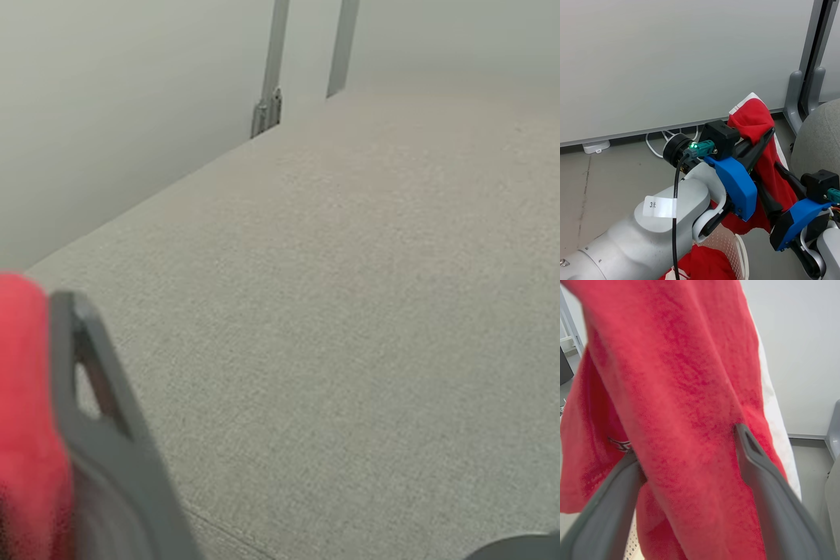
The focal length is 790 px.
[request] Which of the grey seat @ x=451, y=320 and point x=284, y=409 is the camera farther from?
Options: point x=284, y=409 | the grey seat @ x=451, y=320
[reply] the grey seat @ x=451, y=320
[request] What's the depth of point x=391, y=538 in this frame?
Options: 156.0 cm | 44.8 cm | 83.6 cm
[reply] 44.8 cm
[request] Point x=544, y=413 is how far from the camera?
Options: 54.1 cm | 96.5 cm | 172.3 cm | 30.3 cm
[reply] 54.1 cm
